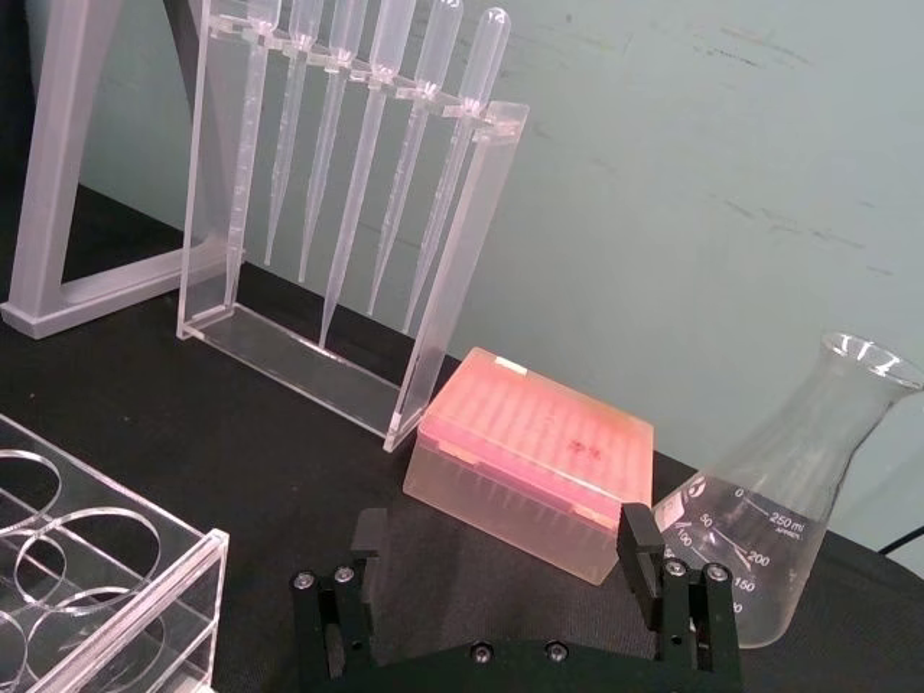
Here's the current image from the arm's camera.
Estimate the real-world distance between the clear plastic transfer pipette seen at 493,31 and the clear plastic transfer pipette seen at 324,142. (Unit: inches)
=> The distance is about 4.0 inches.
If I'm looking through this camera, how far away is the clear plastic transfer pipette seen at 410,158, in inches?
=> About 11.2 inches from the camera.
